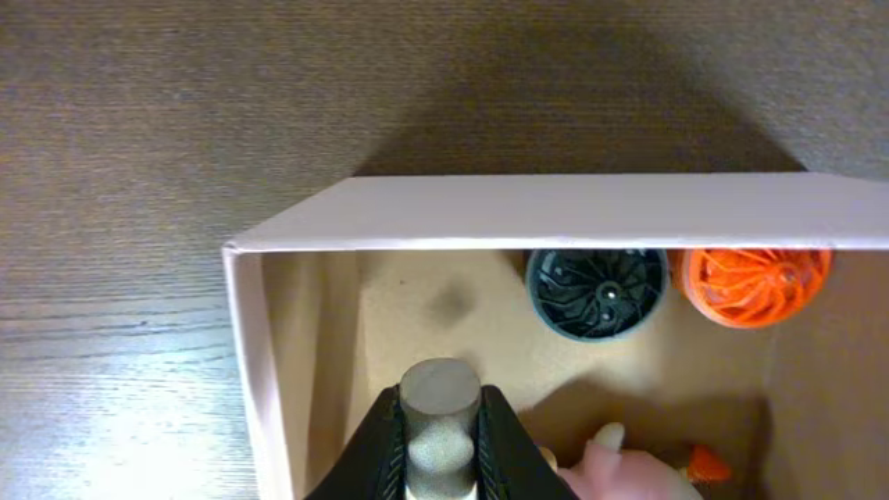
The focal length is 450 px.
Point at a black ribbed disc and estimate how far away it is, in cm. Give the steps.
Position in the image: (593, 289)
Edges: (531, 295), (661, 295)
Size in pixels = 661 - 531 = 130 px
Physical size: about 4.8 cm
Distance = focal length * physical size / size in pixels = 450 * 4.8 / 130 = 16.6 cm
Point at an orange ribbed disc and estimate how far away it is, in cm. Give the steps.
Position in the image: (752, 282)
Edges: (681, 288), (820, 288)
Size in pixels = 820 - 681 = 139 px
Physical size: about 4.8 cm
Distance = focal length * physical size / size in pixels = 450 * 4.8 / 139 = 15.5 cm
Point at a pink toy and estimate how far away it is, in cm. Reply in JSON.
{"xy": [625, 465], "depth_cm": 19.3}
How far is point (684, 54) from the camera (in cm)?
16.8
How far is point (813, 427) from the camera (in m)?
0.18
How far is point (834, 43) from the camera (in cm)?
16.5
